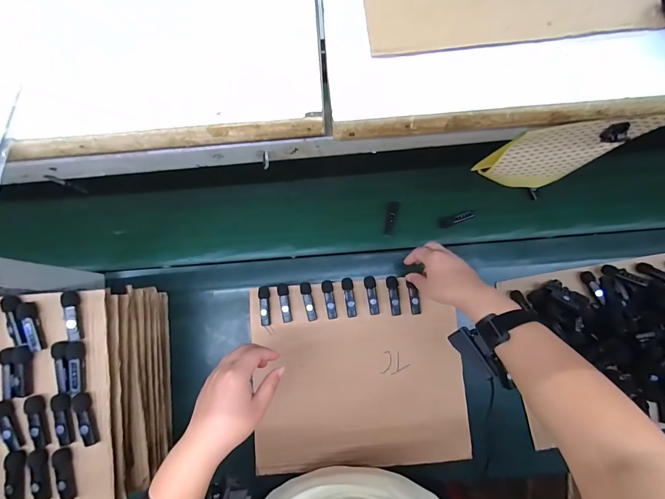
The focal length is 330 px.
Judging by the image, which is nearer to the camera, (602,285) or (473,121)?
(473,121)

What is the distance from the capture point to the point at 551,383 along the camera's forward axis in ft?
1.100

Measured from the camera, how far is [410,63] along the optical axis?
199 mm

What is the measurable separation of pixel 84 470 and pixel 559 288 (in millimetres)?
768

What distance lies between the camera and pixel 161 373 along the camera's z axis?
575mm

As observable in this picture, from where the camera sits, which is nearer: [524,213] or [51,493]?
[51,493]

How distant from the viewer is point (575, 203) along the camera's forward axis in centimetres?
65.5

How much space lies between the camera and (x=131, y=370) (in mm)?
493

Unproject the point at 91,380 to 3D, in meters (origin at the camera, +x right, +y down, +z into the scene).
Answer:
(-0.320, 0.175, 0.440)

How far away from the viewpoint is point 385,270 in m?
0.611

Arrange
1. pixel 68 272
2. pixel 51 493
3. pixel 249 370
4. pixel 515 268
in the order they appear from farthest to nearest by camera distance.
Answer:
pixel 515 268 > pixel 68 272 > pixel 51 493 > pixel 249 370

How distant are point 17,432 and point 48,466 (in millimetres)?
60

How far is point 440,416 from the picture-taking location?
1.741 feet

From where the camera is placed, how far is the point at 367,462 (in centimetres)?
52.7

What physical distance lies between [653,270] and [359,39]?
2.314ft

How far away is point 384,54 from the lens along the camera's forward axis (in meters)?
0.200

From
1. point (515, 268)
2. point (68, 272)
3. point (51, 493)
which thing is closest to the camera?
point (51, 493)

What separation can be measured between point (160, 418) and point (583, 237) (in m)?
0.825

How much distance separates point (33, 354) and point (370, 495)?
1.541ft

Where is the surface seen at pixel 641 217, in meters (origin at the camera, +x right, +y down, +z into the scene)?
(0.609, -0.064, 0.652)

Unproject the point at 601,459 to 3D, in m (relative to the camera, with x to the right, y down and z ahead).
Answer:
(0.227, 0.178, 0.280)

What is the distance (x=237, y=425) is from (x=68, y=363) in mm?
257
